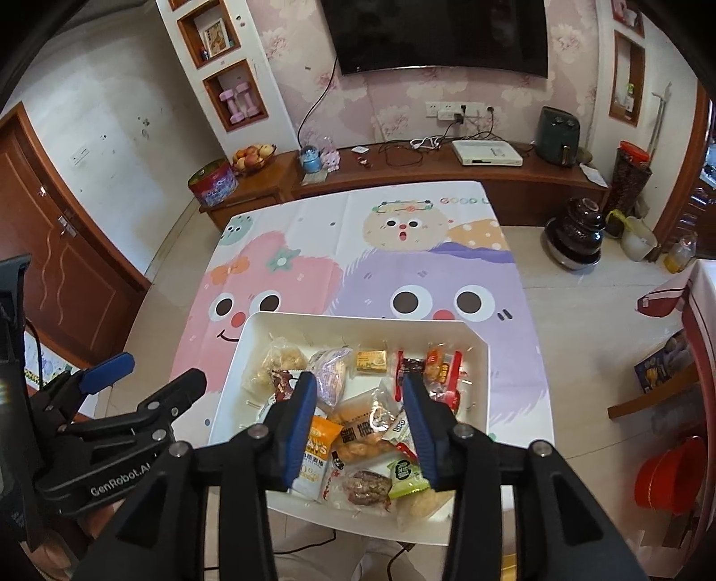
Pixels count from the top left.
Is the surface at (543, 280) more distant from the camera than 80 cm? Return a boolean. True
Camera distance of the surface at (321, 97)? Use a full sentence. Looking through the camera, the surface at (321, 97) is about 112.9 cm away.
Compare the depth of the surface at (281, 353) and the surface at (530, 228); which is closer to the camera? Use a full sentence. Of the surface at (281, 353) and the surface at (530, 228), the one in front from the camera's view is the surface at (281, 353).
Does the surface at (433, 103) lie beyond 80 cm of the camera? Return a boolean. True
Say how far the surface at (543, 280) is from the surface at (321, 97). Use a full sentence. A straight line from the surface at (543, 280) to the surface at (321, 97) would be 147.5 cm long.
